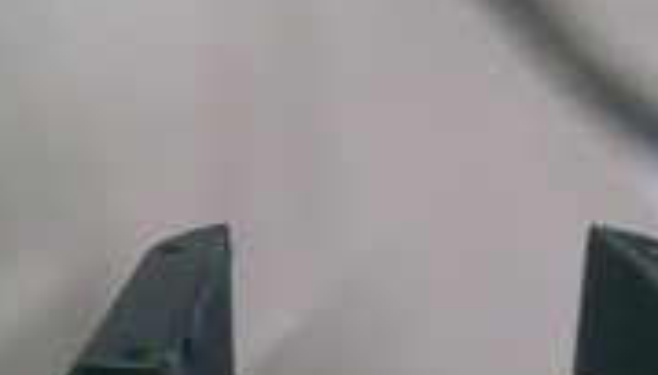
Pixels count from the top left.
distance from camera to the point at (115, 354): 0.07 m
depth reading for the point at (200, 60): 0.18 m
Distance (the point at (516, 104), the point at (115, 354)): 0.14 m
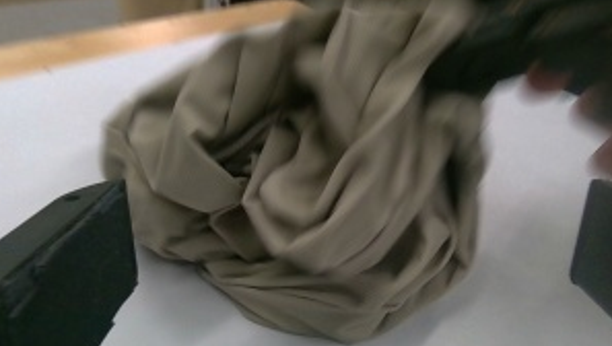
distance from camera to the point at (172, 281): 0.20 m
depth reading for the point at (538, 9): 0.15 m
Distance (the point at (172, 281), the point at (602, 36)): 0.19 m
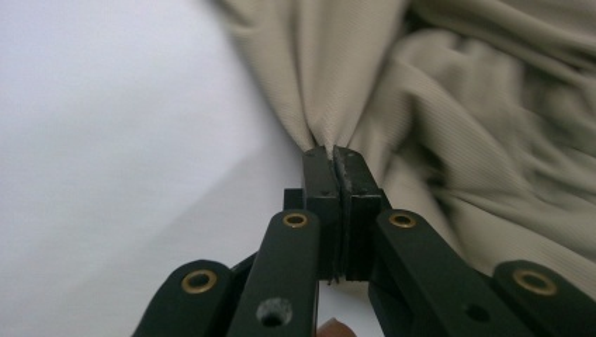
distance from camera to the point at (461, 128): 0.13 m
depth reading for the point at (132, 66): 0.14 m
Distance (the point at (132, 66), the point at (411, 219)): 0.14 m
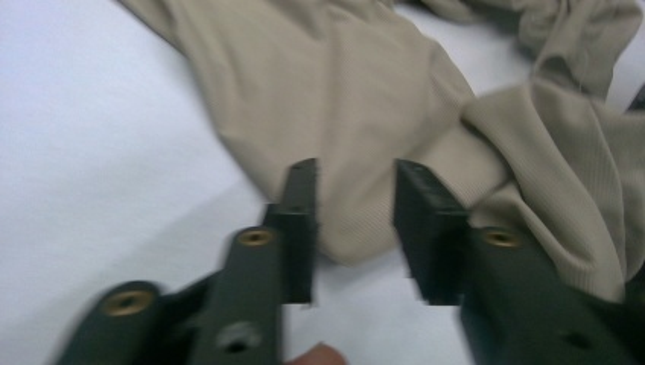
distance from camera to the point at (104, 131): 0.13 m
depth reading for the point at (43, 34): 0.15 m
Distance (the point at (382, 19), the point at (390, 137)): 0.11 m
